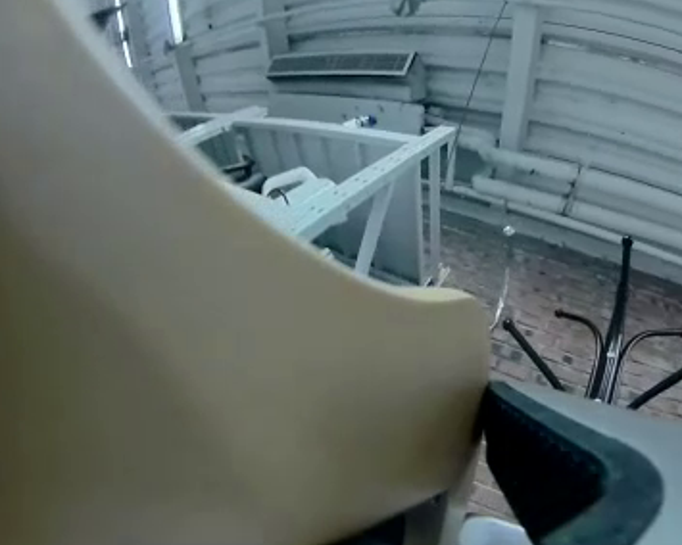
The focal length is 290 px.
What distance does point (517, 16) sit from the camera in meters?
0.822

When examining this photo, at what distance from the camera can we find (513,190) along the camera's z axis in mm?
1175

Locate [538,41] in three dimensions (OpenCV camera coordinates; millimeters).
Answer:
(850, -1127, 897)

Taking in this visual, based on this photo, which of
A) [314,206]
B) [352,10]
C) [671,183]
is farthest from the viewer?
[352,10]

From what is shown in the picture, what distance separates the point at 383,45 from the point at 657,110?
5.530 feet

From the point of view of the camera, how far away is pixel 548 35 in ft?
2.900

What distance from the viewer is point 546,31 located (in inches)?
34.40

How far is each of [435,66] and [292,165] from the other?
1096 mm

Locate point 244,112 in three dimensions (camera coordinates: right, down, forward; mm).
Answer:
(-496, -732, 1320)

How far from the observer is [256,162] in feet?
4.467

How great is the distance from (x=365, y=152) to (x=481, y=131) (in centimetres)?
89.1

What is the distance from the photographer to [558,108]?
1.068 meters

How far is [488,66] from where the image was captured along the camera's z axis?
1201mm

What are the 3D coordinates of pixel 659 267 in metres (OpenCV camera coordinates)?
(1.533, 0.024, 0.859)

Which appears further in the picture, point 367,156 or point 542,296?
point 542,296

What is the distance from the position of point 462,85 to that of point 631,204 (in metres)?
1.166

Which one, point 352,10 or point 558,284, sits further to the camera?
point 352,10

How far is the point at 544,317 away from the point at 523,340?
72.2 cm

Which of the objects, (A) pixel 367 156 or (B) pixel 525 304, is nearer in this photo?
(A) pixel 367 156

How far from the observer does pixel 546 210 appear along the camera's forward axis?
109.9 cm

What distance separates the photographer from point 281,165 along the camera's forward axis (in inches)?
48.57

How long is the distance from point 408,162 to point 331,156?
41.5 centimetres

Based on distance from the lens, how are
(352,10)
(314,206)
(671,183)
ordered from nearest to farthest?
(314,206) < (671,183) < (352,10)
